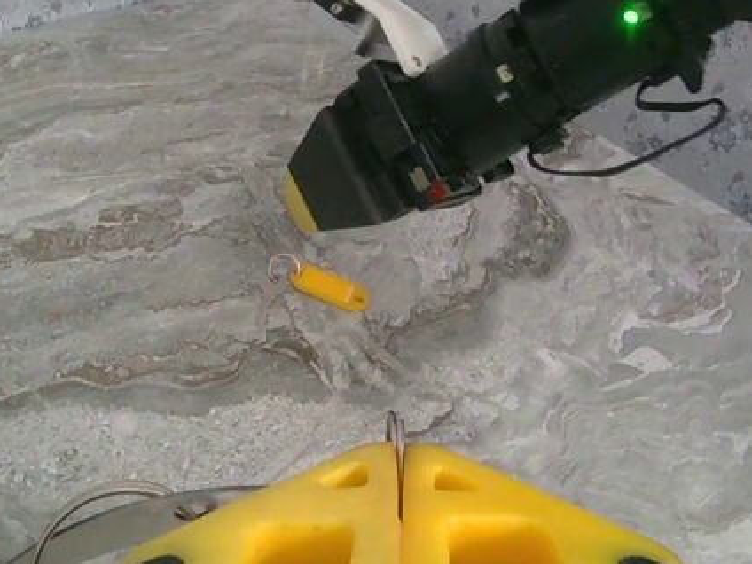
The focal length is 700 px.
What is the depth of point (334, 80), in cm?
59.6
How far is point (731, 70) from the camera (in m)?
0.627
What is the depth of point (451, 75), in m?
0.308
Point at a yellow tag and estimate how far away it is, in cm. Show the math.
Pixel: (314, 282)
Edges: (295, 273), (368, 304)
Apparent span = sqrt((368 - 295)**2 + (304 - 273)**2) = 79 px
Actual span ~ 4.7 cm
Distance = focal length * actual span / apparent span = 700 * 4.7 / 79 = 41.6 cm
